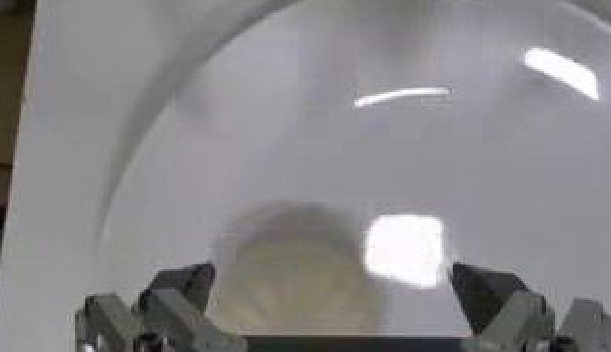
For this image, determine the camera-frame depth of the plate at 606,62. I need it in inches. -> 11.5
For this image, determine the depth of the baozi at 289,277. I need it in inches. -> 11.2
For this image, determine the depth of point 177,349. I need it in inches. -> 6.1
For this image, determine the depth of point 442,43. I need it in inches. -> 11.6
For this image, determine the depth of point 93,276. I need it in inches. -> 11.7
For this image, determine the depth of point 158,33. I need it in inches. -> 12.1
